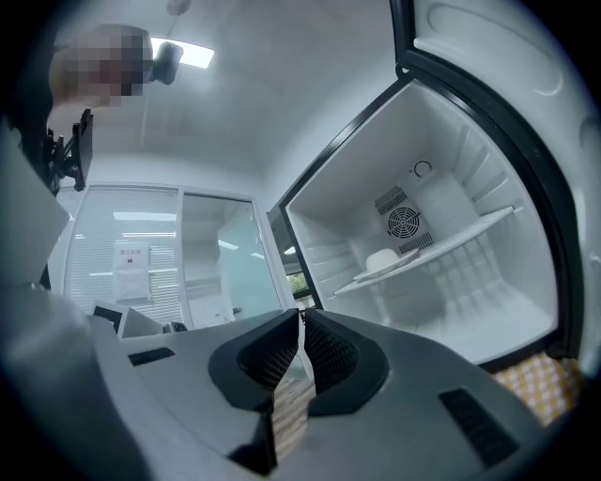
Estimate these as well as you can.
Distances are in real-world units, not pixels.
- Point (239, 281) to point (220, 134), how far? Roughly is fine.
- 7 feet.
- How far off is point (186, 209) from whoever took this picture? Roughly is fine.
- 4 feet.
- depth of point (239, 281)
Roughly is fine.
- 4 feet.
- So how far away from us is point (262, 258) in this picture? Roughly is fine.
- 5 feet.
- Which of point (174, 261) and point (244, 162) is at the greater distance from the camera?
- Point (244, 162).
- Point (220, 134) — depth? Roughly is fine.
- 6 feet.
